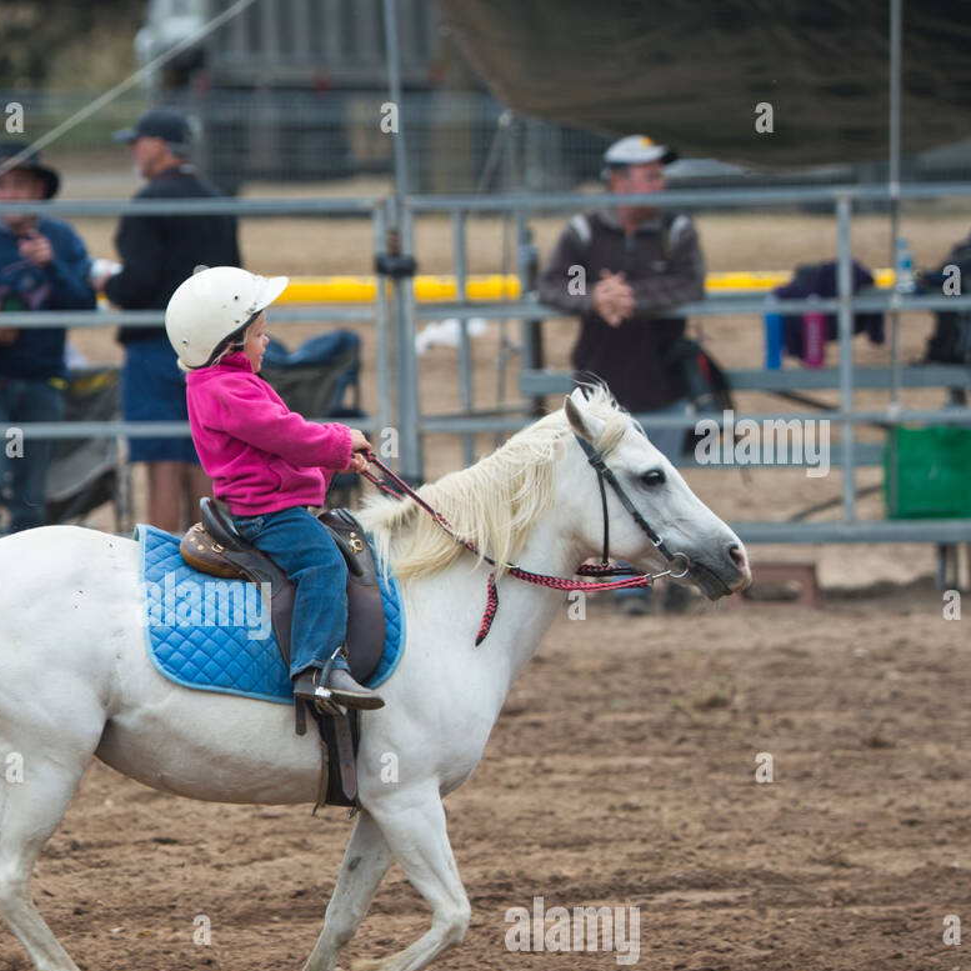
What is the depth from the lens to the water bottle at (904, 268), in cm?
1146.9
